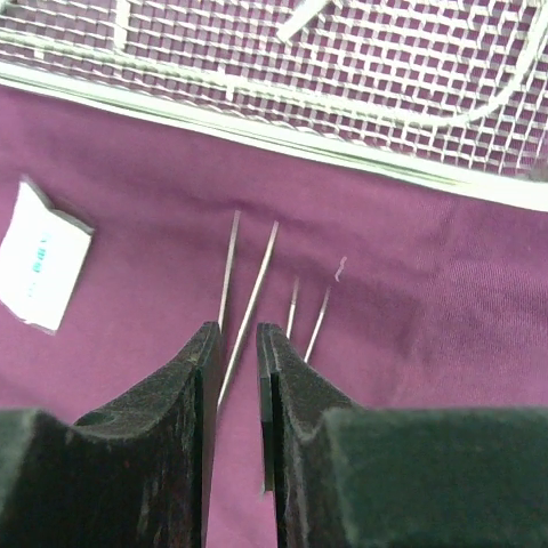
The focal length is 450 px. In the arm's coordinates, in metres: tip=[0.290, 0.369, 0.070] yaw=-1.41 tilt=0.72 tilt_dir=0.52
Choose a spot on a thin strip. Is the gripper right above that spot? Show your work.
Thin strip: at (273, 234)
Spot straight below the gripper: (275, 293)
Offset right in the image ≈ -0.001 m
Offset up in the image ≈ 0.026 m
Image right, in the arm's axes = (cos(yaw), sin(yaw)) = (cos(-1.41), sin(-1.41)) = (0.160, -0.987)
Image up, in the arm's axes = (-sin(yaw), cos(yaw)) = (0.987, 0.160)
Move = offset right × image right + offset up × image up = -0.001 × (0.160, -0.987) + 0.026 × (0.987, 0.160) = (0.026, 0.005) m
New position = tip + move = (0.290, 0.369) + (0.026, 0.005) = (0.316, 0.374) m
Length of the move = √(0.026² + 0.005²) = 0.026 m
Lined up (within 0.02 m)? 0.026 ≥ 0.02, so no
